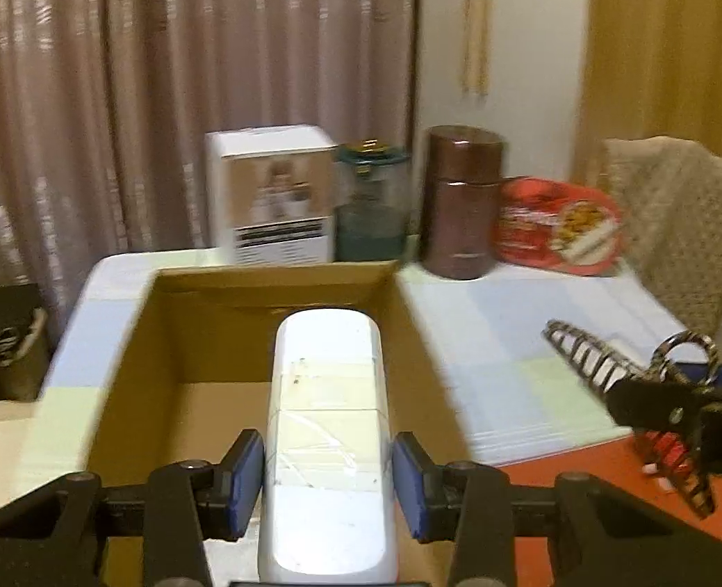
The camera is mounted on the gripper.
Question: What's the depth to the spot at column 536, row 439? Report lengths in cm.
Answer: 44.9 centimetres

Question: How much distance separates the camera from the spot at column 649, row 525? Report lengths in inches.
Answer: 2.9 inches

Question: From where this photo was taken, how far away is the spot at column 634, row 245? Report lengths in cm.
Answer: 82.0 centimetres

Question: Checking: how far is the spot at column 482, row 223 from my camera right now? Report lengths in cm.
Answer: 68.1 centimetres

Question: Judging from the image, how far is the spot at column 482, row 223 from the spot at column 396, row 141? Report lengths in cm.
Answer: 96.2 centimetres

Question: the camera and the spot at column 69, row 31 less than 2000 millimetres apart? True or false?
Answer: True

